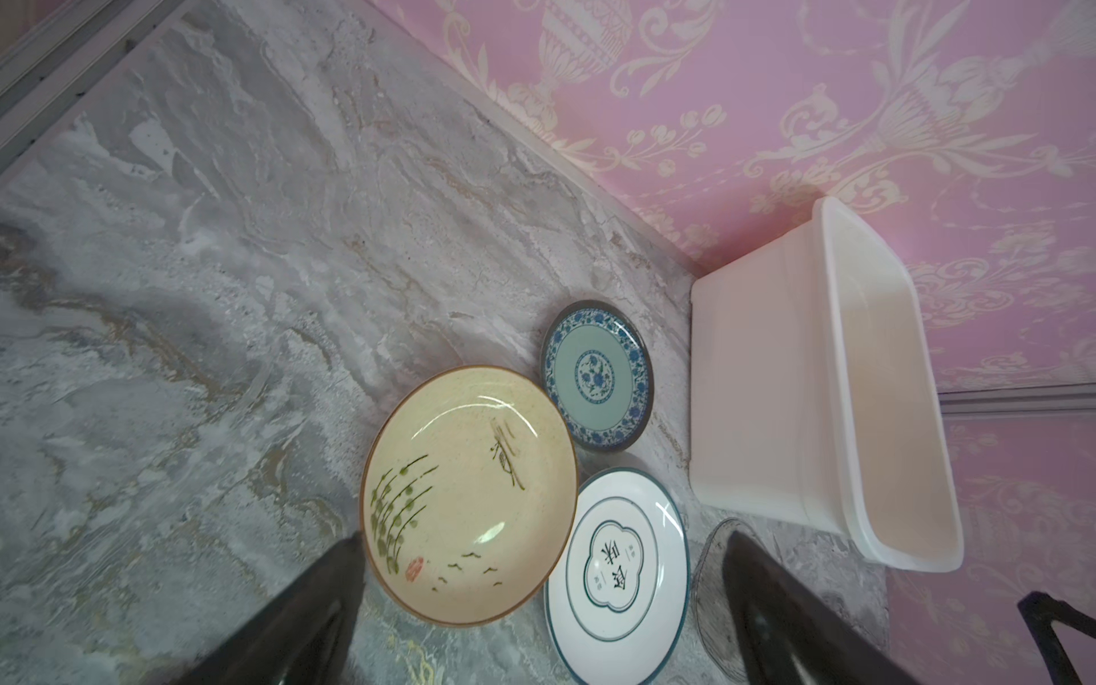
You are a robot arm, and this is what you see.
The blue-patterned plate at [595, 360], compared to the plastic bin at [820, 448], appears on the left side in the image.
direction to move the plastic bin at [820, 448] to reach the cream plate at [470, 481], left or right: left
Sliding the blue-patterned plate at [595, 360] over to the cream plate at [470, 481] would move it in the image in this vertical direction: down.
